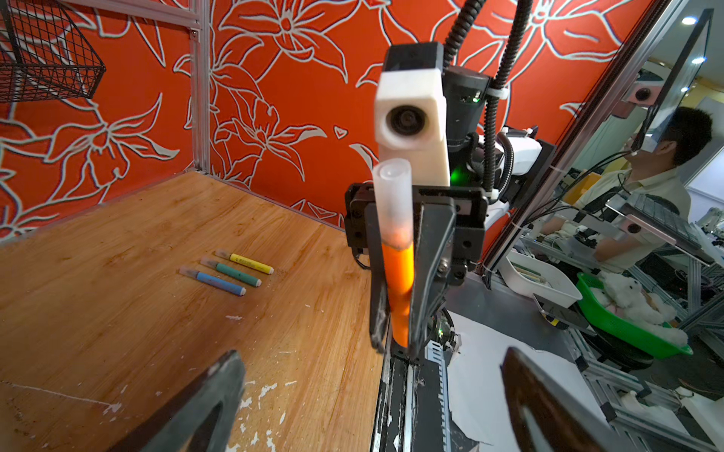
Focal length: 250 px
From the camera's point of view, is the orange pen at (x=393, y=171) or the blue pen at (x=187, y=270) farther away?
Probably the blue pen.
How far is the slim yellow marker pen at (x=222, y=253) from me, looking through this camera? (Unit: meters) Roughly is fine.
Estimated at 0.58 m.
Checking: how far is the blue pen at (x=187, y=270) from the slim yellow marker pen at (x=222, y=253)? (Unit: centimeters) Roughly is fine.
They're about 8 cm apart.
